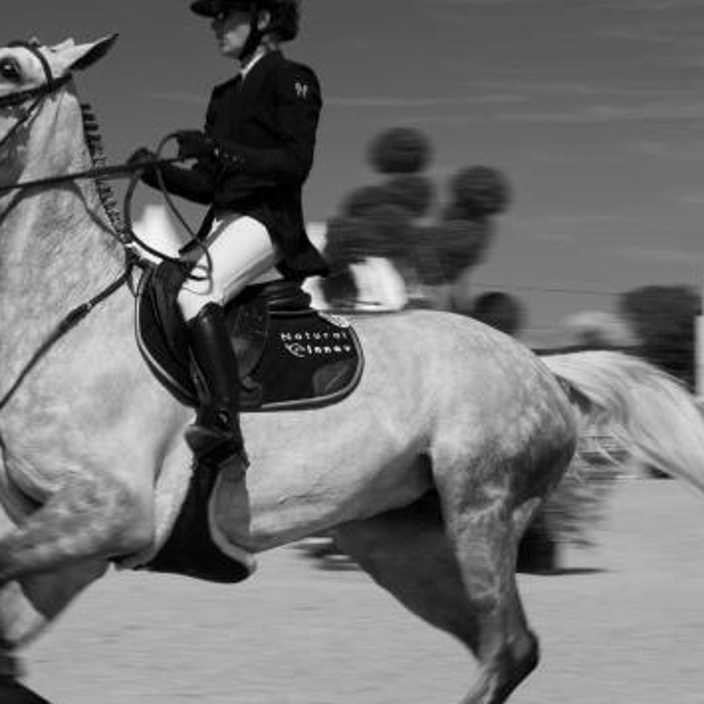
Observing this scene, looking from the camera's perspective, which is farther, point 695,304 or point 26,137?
point 695,304

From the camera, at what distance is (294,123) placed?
5.86 meters

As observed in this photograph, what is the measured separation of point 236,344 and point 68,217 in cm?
68

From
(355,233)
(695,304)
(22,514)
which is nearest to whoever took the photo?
(22,514)

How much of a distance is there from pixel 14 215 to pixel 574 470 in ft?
7.80

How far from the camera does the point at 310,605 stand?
489 inches

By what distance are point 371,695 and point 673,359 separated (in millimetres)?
41648

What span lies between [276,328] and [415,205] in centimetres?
5486

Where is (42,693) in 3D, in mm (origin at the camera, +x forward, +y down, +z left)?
(8927, 1636, 1484)

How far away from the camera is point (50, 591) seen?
5517 millimetres

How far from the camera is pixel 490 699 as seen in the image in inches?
243

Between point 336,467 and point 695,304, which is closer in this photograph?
point 336,467

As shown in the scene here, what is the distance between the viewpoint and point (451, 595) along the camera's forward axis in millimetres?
6532

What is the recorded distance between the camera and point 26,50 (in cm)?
587

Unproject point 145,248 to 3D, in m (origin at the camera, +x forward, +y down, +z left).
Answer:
(6.14, -0.34, 0.68)

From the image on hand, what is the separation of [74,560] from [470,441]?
1563 millimetres

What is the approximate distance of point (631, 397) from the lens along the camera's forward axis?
7111mm

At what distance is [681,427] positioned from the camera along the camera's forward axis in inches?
280

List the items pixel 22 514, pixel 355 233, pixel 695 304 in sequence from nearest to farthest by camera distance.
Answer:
pixel 22 514 → pixel 355 233 → pixel 695 304

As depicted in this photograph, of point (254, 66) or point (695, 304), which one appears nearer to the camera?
point (254, 66)

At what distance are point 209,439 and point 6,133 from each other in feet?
3.89

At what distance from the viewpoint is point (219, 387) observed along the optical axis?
5.65 metres

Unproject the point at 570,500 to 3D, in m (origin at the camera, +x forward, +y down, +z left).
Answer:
(14.63, 1.16, -1.70)
